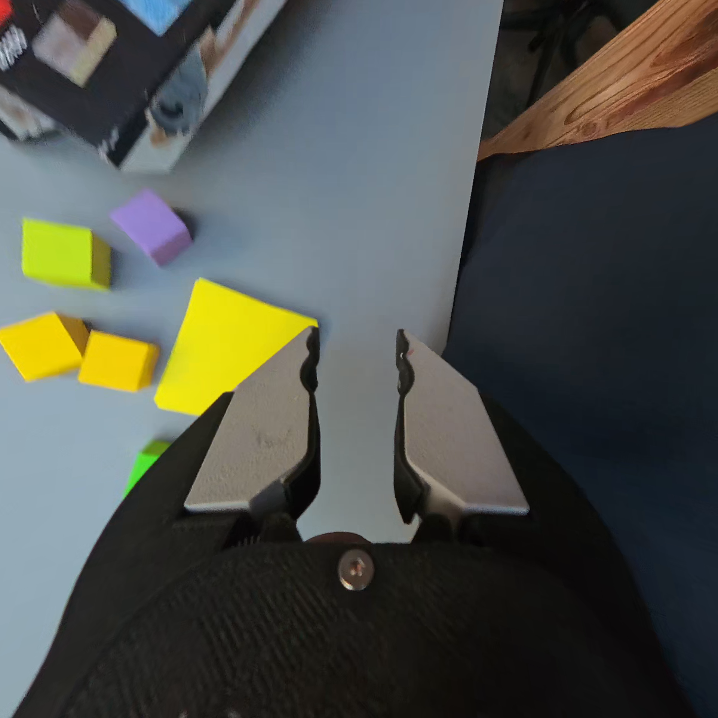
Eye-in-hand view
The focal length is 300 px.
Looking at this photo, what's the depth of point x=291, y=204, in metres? 0.211
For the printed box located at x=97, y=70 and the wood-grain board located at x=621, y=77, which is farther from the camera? wood-grain board
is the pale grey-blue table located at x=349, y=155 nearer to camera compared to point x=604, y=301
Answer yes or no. No.
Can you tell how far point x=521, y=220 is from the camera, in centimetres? 22.2
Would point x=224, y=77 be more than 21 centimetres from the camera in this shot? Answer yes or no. No.
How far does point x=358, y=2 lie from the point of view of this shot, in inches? 8.8
